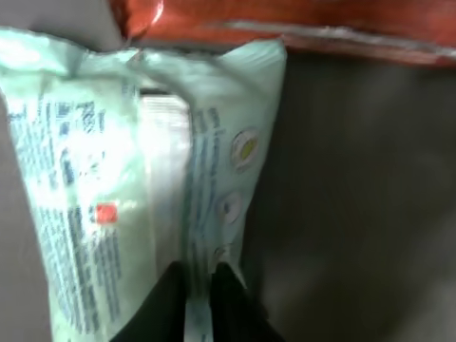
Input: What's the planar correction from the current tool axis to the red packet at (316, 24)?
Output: The in-plane displacement from the gripper axis to the red packet at (316, 24) amounts to 3.8 cm to the right and 7.2 cm up.
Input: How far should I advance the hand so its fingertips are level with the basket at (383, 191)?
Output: 5.0 cm from the fingertips.
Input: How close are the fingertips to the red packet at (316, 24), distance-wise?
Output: 8.7 cm in a straight line.
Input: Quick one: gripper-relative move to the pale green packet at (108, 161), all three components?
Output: It needs 2.0 cm to the left, 4.2 cm up and 0.4 cm back.
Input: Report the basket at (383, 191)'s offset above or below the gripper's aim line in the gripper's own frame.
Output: A correction of 0.3 cm up.
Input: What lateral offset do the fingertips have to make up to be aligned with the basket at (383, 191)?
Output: From here, 8.6 cm to the right.
